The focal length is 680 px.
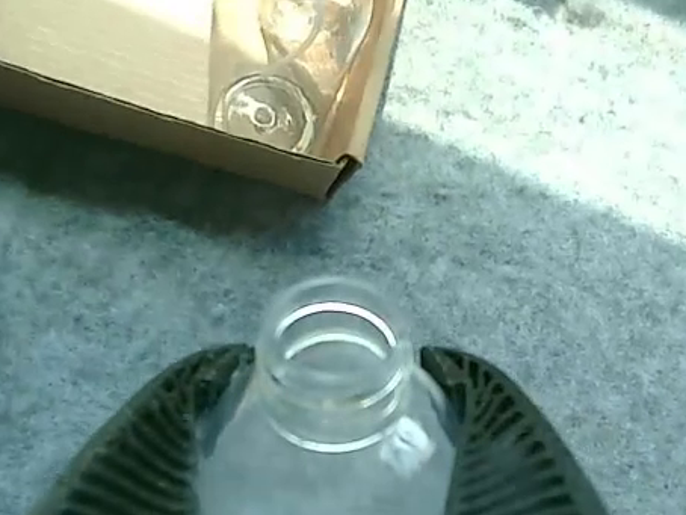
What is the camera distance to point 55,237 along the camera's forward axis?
22.6 centimetres

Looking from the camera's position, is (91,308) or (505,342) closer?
(91,308)

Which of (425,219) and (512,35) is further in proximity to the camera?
(512,35)

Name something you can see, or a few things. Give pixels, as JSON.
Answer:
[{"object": "open-necked bottle", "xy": [330, 471]}, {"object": "capped bottle", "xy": [293, 5]}]

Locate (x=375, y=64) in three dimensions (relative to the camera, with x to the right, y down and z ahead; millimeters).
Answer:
(11, -63, 219)

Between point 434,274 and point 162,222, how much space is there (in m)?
0.10

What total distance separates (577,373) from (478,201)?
0.07 meters

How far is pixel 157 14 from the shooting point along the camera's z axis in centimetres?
25.1

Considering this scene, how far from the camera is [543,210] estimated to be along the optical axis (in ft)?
0.87

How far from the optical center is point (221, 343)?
228 millimetres

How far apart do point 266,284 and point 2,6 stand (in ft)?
0.44

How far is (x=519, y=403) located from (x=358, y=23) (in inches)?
6.12

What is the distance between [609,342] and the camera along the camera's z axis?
25.8 cm

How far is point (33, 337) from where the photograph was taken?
0.22 metres

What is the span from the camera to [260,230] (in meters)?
0.24

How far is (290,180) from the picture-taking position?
0.23 metres

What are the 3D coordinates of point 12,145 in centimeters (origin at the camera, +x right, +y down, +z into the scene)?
(-11.0, -3.7, 23.1)
